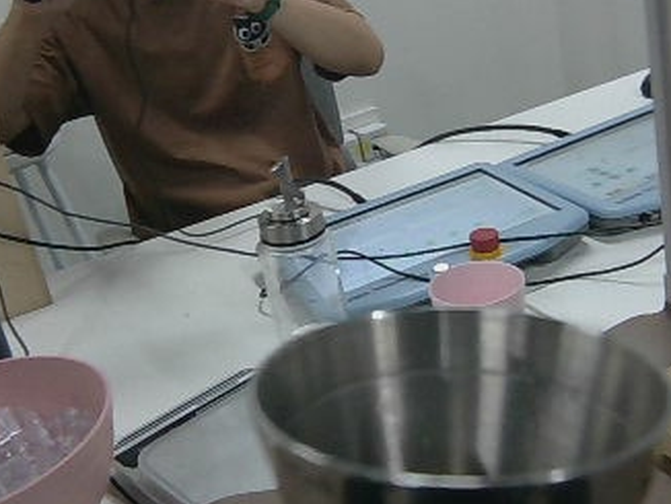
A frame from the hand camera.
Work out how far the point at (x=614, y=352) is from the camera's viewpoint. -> 246 millimetres
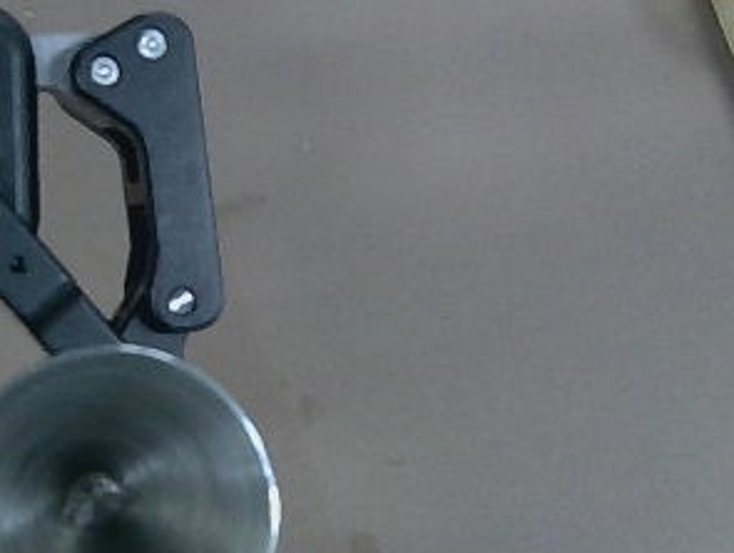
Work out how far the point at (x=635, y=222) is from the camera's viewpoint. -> 446 millimetres
